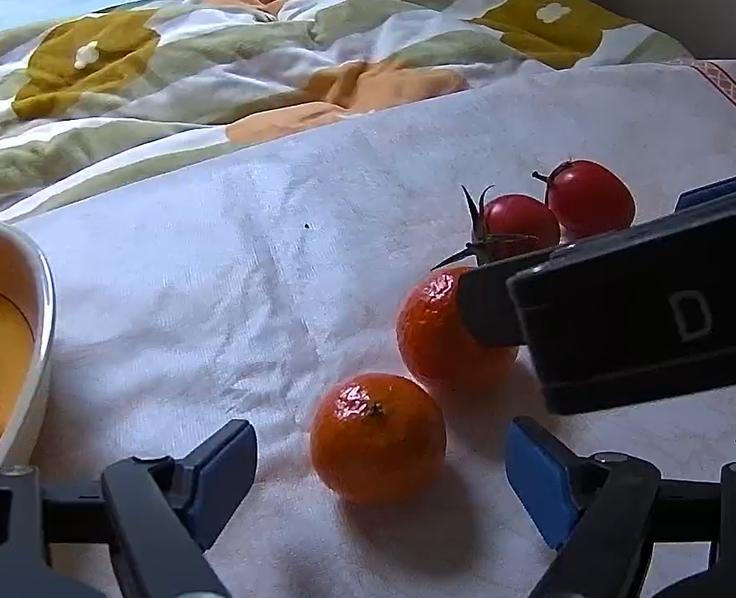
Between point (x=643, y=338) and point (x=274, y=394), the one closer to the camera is point (x=643, y=338).
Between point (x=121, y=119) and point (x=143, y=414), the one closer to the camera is point (x=143, y=414).
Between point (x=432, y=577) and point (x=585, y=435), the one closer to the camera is point (x=432, y=577).
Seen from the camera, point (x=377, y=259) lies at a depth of two hundred forty-four millimetres.
